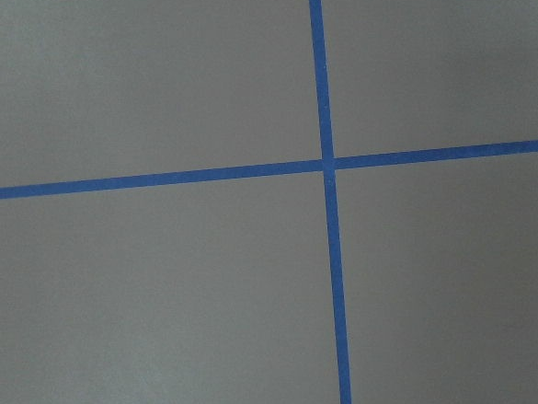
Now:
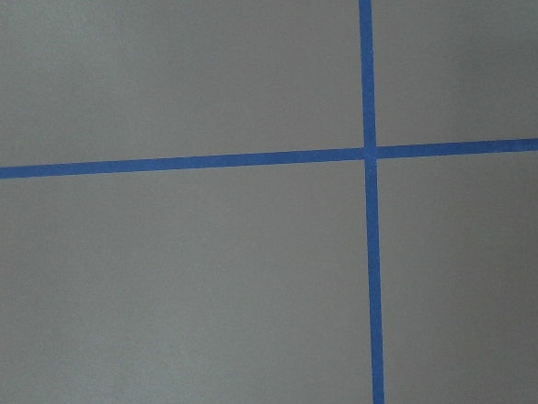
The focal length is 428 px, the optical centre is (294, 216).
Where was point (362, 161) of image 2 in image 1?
[321, 172]
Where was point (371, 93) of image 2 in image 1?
[326, 107]
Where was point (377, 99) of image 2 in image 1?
[332, 112]
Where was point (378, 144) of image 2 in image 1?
[335, 155]
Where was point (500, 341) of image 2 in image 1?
[462, 342]
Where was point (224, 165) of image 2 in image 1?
[187, 181]
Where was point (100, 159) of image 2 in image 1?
[65, 180]
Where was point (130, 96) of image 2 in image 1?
[92, 117]
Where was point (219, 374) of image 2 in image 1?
[190, 386]
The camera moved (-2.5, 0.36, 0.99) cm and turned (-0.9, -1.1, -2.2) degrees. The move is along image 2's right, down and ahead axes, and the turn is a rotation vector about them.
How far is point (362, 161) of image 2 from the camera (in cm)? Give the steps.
In image 1: (321, 172)
Lens distortion: small
With the camera's turn undone = (321, 172) rotated by (0.9, 1.1, 2.2) degrees = (331, 166)
Shift in x = 331 - 362 = -31 px
Pixels from centre = 331 - 294 = 37 px
Depth = (focal length * move right - pixels from centre * move ahead) / shift = (428 * (-2.5) - 37 * 0.99) / (-31) = (-1070 - 36.63) / (-31) = -1106.63 / (-31) = 35.7 cm
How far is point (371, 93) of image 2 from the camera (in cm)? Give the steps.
In image 1: (326, 107)
Lens distortion: small
With the camera's turn undone = (326, 107) rotated by (0.9, 1.1, 2.2) degrees = (339, 101)
Shift in x = 339 - 371 = -32 px
Pixels from centre = 339 - 294 = 45 px
Depth = (focal length * move right - pixels from centre * move ahead) / shift = (428 * (-2.5) - 45 * 0.99) / (-32) = (-1070 - 44.55) / (-32) = -1114.55 / (-32) = 34.8 cm
